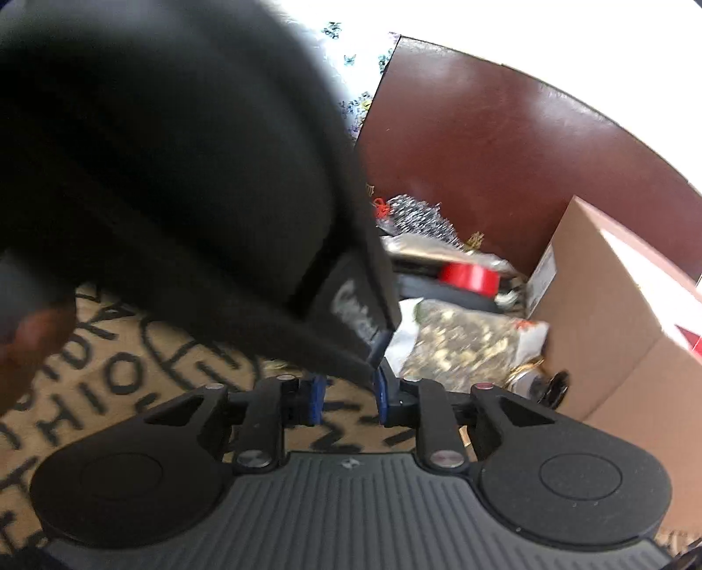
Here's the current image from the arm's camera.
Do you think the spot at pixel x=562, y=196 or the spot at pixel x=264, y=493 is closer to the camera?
Comparing the spot at pixel x=562, y=196 and the spot at pixel x=264, y=493, the smaller distance from the camera belongs to the spot at pixel x=264, y=493.
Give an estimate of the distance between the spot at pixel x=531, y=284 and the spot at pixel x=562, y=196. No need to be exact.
The estimated distance from the spot at pixel x=562, y=196 to the spot at pixel x=531, y=284 is 11 cm.
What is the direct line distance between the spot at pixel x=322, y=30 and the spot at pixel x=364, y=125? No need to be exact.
The real-world distance between the spot at pixel x=322, y=30 and the spot at pixel x=364, y=125 is approximately 15 cm.
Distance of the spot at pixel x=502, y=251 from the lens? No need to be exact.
Seen from the camera, the spot at pixel x=502, y=251 lies at a depth of 36 cm.
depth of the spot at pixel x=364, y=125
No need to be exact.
In this image, the depth of the spot at pixel x=364, y=125 is roughly 37 cm.
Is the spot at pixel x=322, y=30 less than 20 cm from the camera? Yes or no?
no
